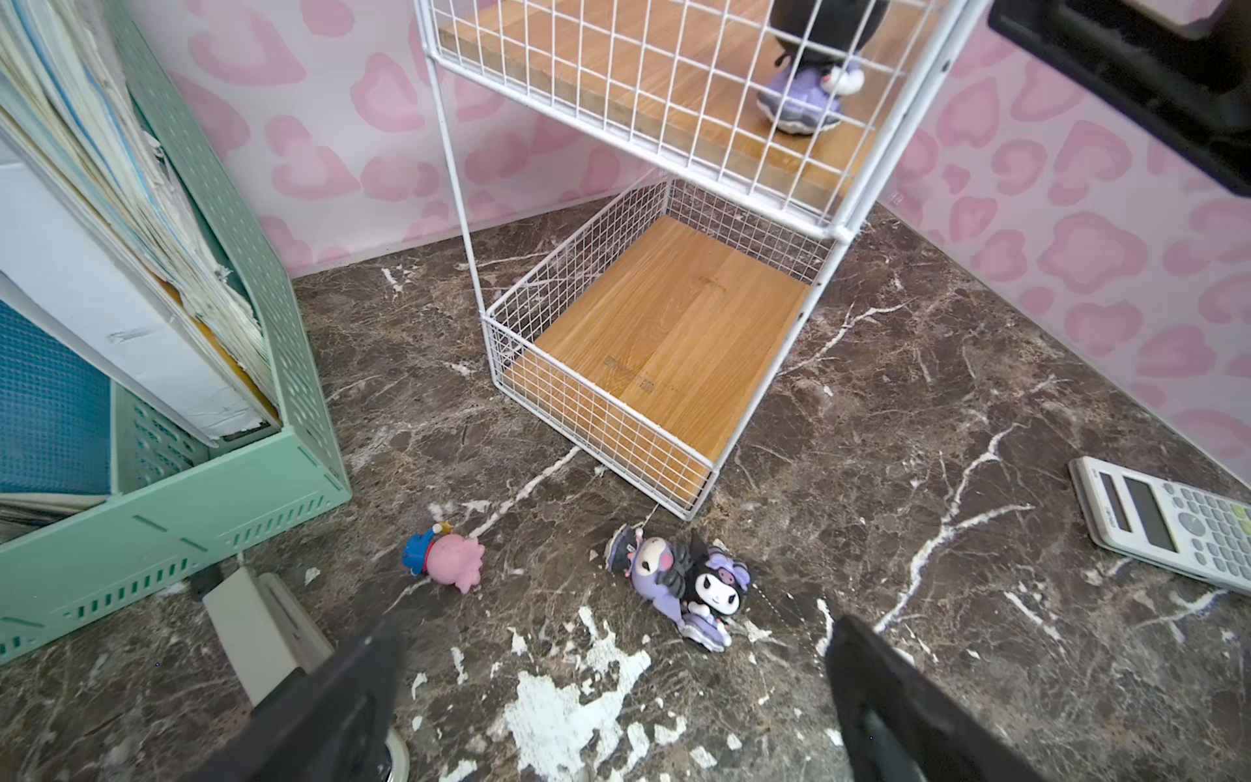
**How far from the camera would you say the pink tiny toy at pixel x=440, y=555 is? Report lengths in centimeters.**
Maybe 28.4 cm.

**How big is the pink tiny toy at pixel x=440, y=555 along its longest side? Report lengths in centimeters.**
About 5.0 cm.

